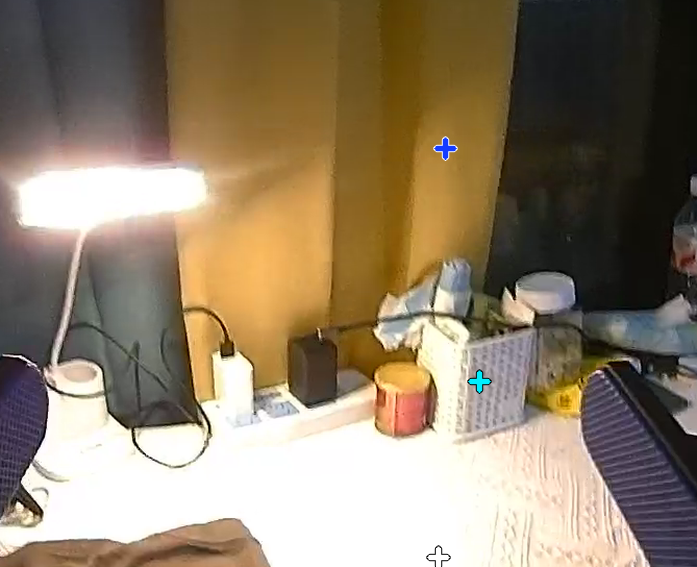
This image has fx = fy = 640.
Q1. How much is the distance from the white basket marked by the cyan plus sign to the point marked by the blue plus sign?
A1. 23.4 cm

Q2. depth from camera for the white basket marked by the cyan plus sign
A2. 62.7 cm

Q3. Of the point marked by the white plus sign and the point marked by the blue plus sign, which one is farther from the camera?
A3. The point marked by the blue plus sign

